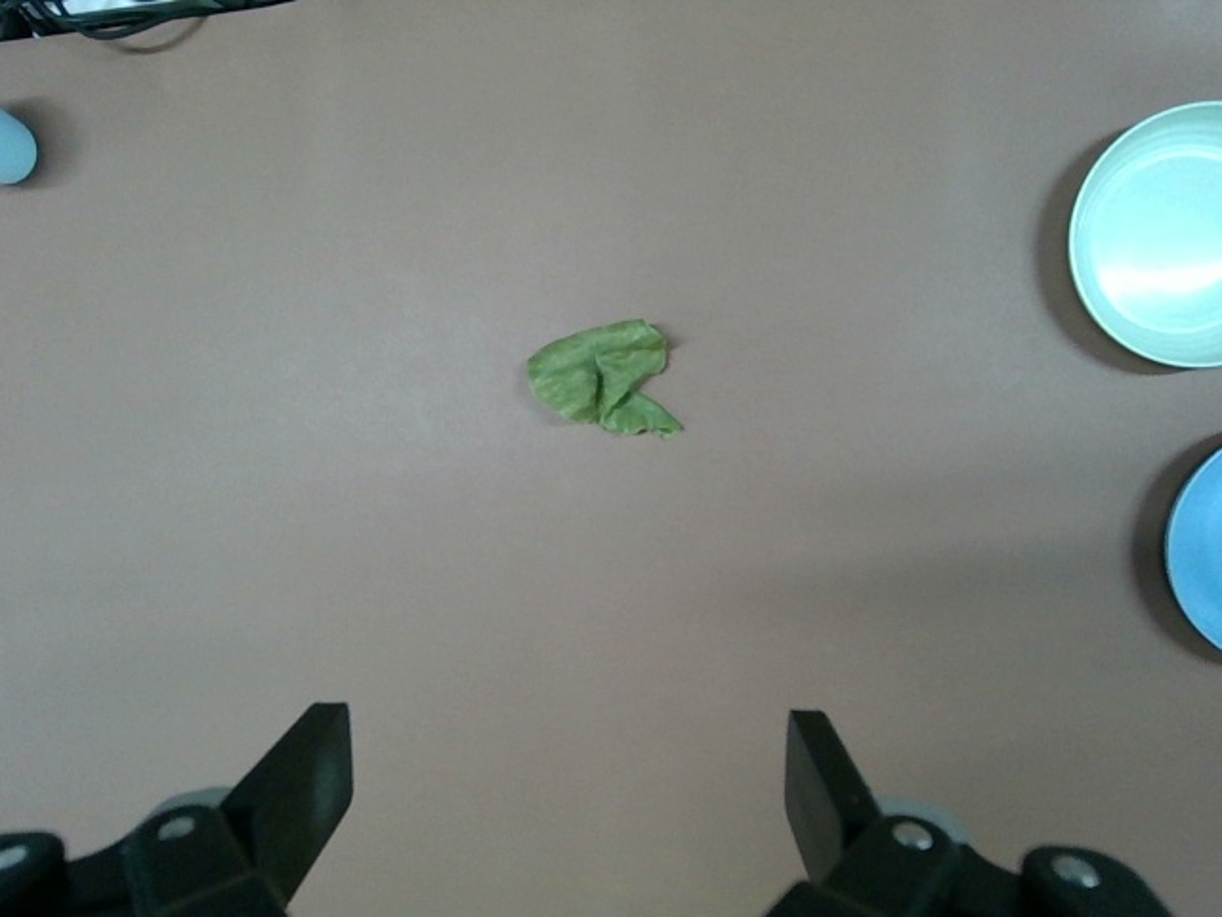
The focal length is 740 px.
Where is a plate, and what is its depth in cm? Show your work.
Location: (1148, 211)
Edges: (1145, 121), (1145, 356)
Apparent span = 356 - 121 = 235 px
True span ≈ 17.8 cm
Distance = focal length * true span / apparent span = 740 * 17.8 / 235 = 56.1 cm
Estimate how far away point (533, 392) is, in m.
0.628
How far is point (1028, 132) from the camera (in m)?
0.589
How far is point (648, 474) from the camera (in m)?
0.625
